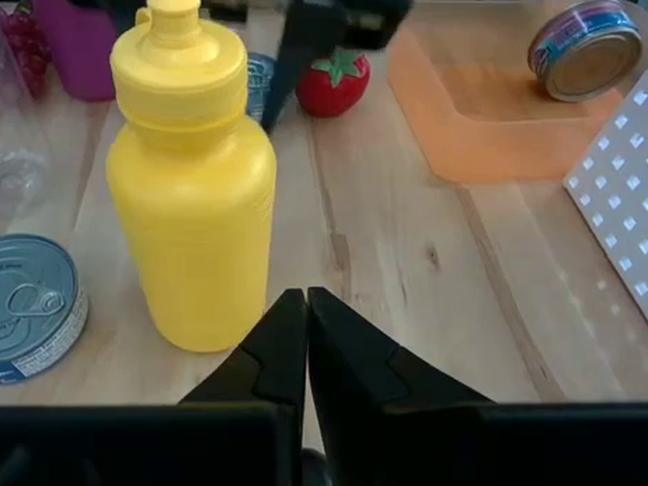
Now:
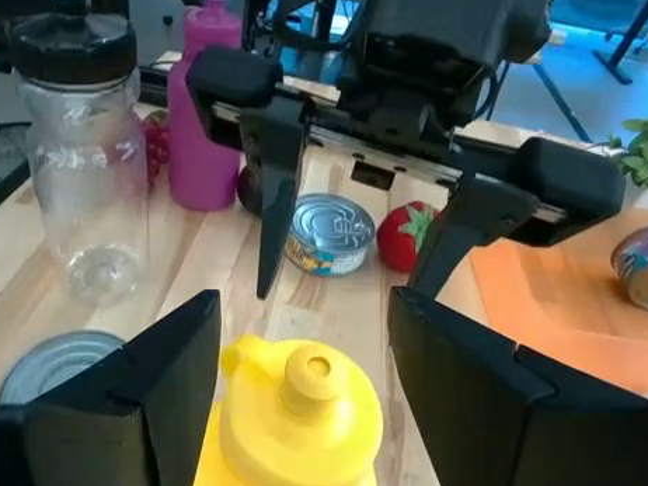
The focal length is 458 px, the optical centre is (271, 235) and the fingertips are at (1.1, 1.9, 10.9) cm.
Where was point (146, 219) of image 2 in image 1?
[42, 124]
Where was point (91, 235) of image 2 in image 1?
out of view
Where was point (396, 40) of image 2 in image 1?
out of view
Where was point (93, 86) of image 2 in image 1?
out of view
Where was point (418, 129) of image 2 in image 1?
out of view
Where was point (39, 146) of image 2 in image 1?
out of view
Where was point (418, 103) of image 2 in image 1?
out of view
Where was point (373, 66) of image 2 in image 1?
out of view
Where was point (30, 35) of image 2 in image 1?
out of view
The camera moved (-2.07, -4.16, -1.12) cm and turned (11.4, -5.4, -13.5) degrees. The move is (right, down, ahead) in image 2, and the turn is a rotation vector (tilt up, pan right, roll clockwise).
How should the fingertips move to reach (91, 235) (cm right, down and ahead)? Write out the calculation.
In image 1: out of view, so can't triangulate
Estimated depth ≈ 31.4 cm
Right of the camera = (x − centre x) × depth / focal length = (91 − 271) × 31.4 / 458 = -12.3 cm
Down from the camera = (y − centre y) × depth / focal length = (235 − 235) × 31.4 / 458 = 0.0 cm
Offset = (right, down, depth) − fingertips = (-12.3, 0.0, 31.4) − (1.1, 1.9, 10.9) = (-13.4, -1.9, 20.5) cm
Between the fingers? no
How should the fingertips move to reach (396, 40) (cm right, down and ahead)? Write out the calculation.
In image 1: out of view, so can't triangulate
Estimated depth ≈ 15.5 cm
Right of the camera = (x − centre x) × depth / focal length = (396 − 271) × 15.5 / 458 = 4.2 cm
Down from the camera = (y − centre y) × depth / focal length = (40 − 235) × 15.5 / 458 = -6.6 cm
Offset = (right, down, depth) − fingertips = (4.2, -6.6, 15.5) − (1.1, 1.9, 10.9) = (3.1, -8.5, 4.6) cm
Between the fingers? no
